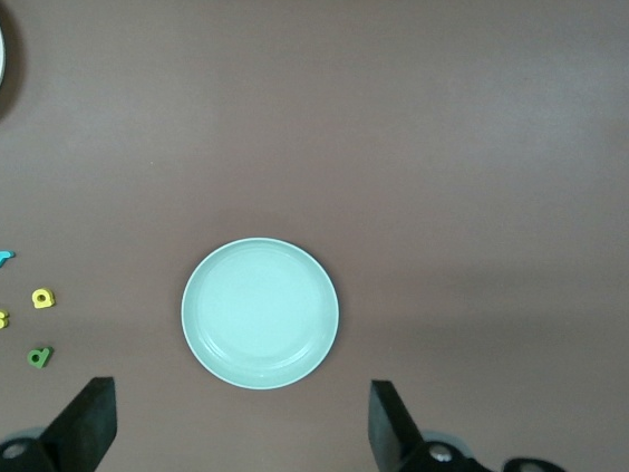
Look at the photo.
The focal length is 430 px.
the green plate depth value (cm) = 56.3
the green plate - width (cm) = 20.1
